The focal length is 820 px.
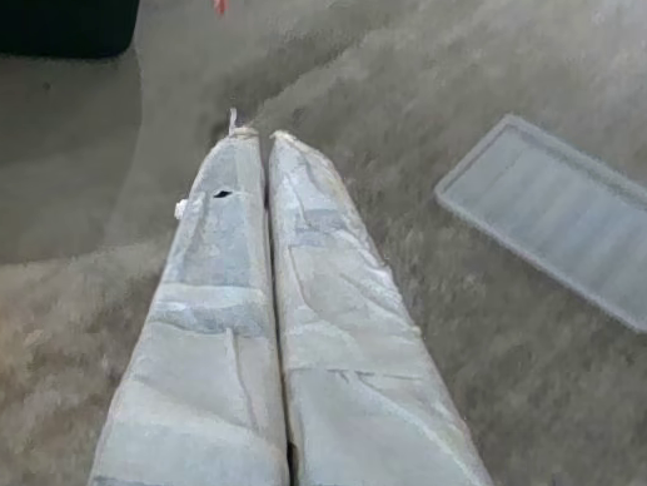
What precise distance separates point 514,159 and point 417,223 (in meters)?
0.17

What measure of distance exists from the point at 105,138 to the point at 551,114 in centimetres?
57.0

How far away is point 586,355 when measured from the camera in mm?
886

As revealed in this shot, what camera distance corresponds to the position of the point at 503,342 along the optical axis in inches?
34.52

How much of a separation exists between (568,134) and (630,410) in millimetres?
371

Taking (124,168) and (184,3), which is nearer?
(124,168)

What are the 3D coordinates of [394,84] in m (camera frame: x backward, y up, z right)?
(-1.085, 0.208, 0.089)

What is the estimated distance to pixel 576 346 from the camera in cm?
89.0

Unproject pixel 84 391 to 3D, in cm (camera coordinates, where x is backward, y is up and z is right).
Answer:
(-76.5, -14.5, -23.2)

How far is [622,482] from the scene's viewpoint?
810mm

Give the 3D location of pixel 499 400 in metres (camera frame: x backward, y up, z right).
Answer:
(-0.838, -0.152, 0.166)

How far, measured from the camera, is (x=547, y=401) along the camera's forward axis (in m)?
0.85

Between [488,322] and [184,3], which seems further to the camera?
[184,3]

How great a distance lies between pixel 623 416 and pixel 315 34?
609mm

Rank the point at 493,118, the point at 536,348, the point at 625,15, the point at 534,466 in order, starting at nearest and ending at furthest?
the point at 534,466 < the point at 536,348 < the point at 493,118 < the point at 625,15

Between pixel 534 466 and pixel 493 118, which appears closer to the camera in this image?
pixel 534 466

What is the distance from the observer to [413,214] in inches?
37.76

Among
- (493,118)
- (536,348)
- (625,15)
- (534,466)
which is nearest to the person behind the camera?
(534,466)

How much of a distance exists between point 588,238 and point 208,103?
474 mm

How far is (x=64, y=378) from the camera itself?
76.8 centimetres

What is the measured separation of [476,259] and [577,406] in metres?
0.18

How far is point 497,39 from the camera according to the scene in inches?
46.17

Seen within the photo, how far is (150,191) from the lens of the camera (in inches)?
36.15
